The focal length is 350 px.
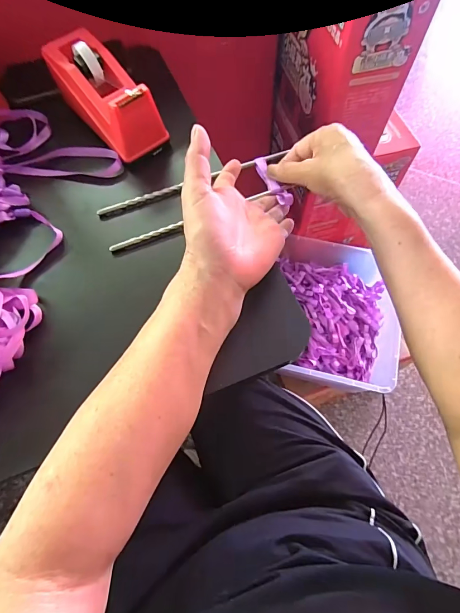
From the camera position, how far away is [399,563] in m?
0.350

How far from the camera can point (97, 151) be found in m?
0.431

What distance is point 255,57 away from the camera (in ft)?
2.365

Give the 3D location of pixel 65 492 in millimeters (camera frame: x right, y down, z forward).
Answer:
(-100, 113, 214)

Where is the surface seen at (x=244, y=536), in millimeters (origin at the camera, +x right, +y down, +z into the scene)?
(17, 261, 398)

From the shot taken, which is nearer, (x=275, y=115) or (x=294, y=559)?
(x=294, y=559)

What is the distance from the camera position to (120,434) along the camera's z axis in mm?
228

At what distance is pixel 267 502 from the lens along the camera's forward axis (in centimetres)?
44.3

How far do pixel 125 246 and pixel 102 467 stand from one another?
0.689 ft

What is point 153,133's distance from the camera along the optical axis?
39.1cm

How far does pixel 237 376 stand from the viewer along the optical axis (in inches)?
12.10

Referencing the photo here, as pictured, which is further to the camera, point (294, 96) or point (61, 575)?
point (294, 96)

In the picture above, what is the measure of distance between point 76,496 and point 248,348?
6.79 inches

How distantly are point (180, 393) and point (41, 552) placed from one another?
0.388ft

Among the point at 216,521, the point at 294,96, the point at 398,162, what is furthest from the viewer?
the point at 398,162

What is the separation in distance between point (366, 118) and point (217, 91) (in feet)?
1.215

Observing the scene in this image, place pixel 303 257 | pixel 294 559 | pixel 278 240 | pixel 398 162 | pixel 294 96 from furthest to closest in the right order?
pixel 303 257
pixel 398 162
pixel 294 96
pixel 294 559
pixel 278 240

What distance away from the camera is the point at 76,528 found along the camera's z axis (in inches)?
8.16

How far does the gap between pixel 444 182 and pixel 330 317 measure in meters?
1.102

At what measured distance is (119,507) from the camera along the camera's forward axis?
22.3cm

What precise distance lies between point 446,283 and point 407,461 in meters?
0.858

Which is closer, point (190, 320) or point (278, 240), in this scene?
point (190, 320)

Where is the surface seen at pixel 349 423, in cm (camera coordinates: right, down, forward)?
(34.2, 33.5, 100.7)
